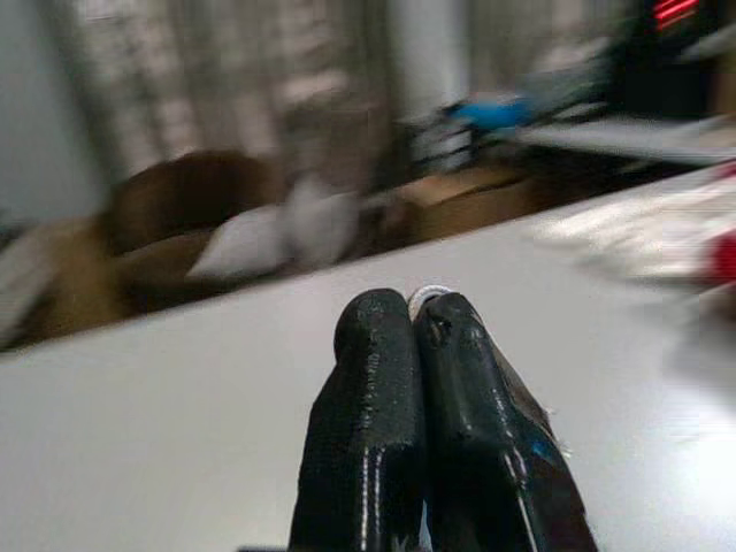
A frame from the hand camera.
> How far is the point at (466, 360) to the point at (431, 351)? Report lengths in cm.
about 0.7 centimetres
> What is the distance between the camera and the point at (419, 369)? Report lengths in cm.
about 7.3 centimetres
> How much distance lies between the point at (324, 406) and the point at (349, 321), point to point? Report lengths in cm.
about 2.1 centimetres
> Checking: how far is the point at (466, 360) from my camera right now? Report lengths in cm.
about 7.0 centimetres
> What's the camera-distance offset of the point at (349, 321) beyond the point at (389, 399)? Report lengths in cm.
about 2.2 centimetres
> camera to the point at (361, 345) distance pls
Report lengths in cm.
about 7.5 centimetres
